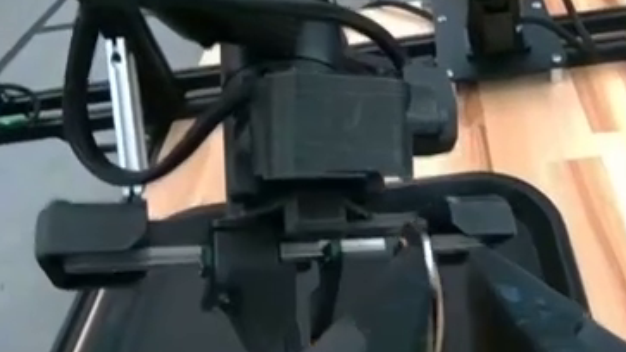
the spot at column 271, row 88 camera depth: 178 mm
more distant: the spot at column 442, row 223 or the spot at column 6, row 163: The spot at column 6, row 163
the spot at column 576, row 87 depth: 506 mm
the spot at column 368, row 123 camera distance: 183 mm
depth at the spot at column 576, row 232: 397 mm
the spot at column 361, row 164 depth estimate: 182 mm
